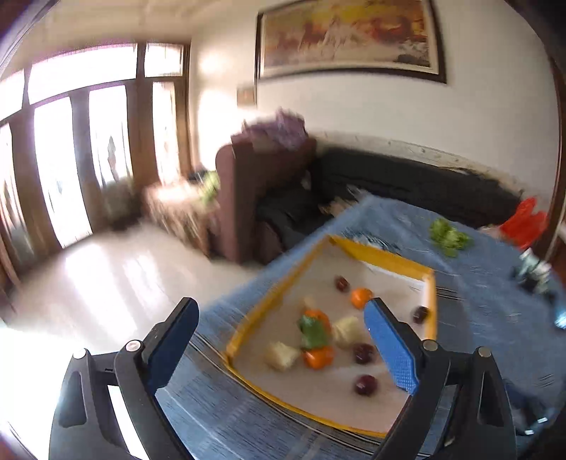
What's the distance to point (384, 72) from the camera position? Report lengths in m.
1.25 m

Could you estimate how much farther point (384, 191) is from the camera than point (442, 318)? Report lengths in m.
1.20 m

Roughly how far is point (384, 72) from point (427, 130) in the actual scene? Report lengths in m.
0.59 m

